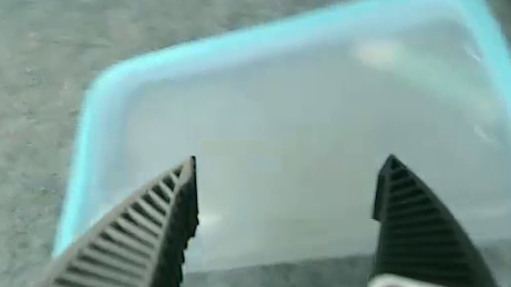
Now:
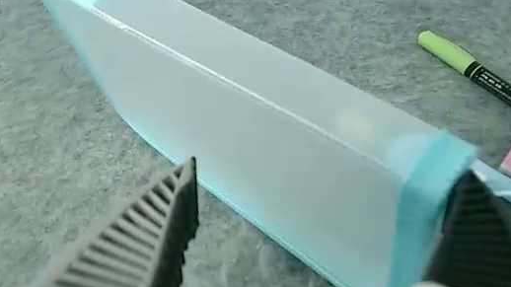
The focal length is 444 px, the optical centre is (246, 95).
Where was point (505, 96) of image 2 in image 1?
out of view
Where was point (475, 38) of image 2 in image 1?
out of view
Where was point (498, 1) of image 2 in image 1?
out of view
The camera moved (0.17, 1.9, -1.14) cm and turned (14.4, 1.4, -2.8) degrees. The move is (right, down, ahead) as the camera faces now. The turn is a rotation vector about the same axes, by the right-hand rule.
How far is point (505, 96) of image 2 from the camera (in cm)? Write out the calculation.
Same point in image 1: out of view, so can't triangulate
Depth ≈ 23.8 cm
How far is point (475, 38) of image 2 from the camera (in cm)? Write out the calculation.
Same point in image 1: out of view, so can't triangulate
Depth ≈ 27.1 cm
